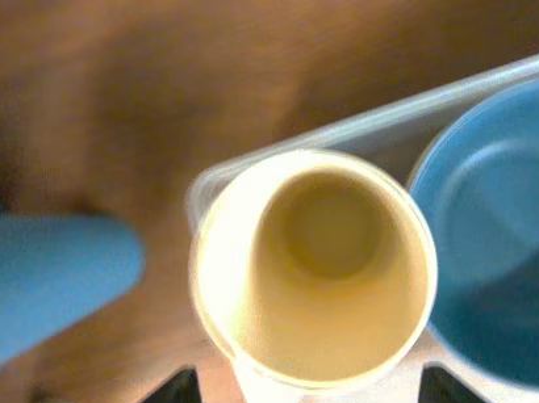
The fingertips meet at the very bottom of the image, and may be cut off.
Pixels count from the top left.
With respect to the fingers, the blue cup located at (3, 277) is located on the left.
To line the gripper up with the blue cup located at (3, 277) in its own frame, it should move 151 mm to the left and 35 mm down.
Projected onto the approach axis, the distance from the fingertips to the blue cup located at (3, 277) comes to 104 mm.
